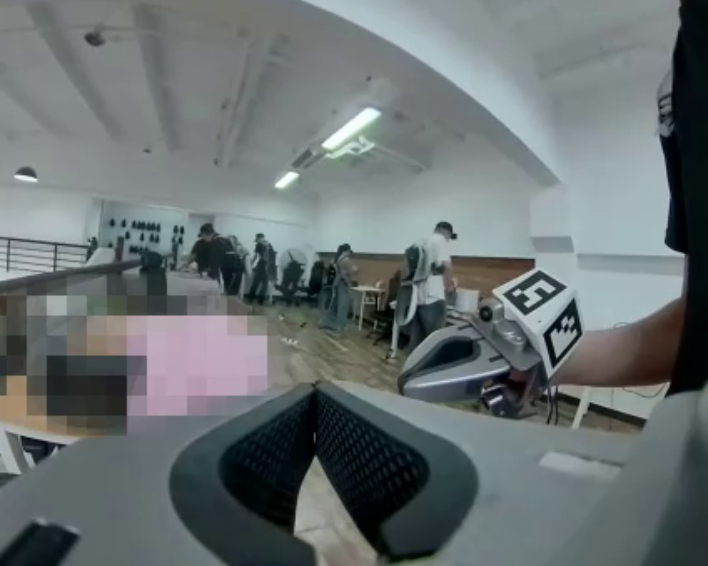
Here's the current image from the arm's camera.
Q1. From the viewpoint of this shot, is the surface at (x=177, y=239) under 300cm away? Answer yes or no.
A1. No

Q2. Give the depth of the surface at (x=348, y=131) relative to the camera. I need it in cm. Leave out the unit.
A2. 281.1

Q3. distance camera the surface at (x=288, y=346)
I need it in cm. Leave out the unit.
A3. 324.1

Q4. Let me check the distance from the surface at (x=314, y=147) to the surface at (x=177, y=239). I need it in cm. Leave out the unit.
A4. 350.8

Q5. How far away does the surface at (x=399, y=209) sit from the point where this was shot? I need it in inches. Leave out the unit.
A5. 160.5

